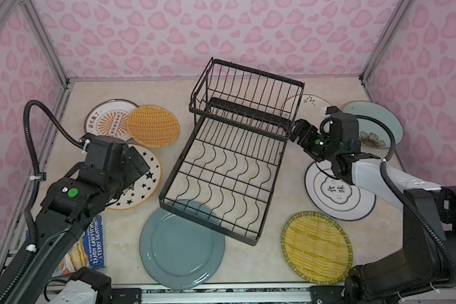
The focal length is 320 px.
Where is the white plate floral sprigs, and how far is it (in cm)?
(310, 108), 88.9 cm
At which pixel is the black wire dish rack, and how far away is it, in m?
(224, 180), 0.933 m
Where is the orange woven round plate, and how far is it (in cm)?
(152, 126), 106.5 cm
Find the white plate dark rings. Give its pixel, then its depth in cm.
(339, 199), 91.4 cm
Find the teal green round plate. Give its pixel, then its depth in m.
(190, 256), 0.814 m
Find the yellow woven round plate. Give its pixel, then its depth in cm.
(318, 249), 82.6 cm
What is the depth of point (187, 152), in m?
0.979
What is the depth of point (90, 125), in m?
1.075
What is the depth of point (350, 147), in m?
0.730
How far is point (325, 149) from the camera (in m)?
0.789
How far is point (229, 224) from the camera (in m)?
0.853
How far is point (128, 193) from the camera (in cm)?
92.4
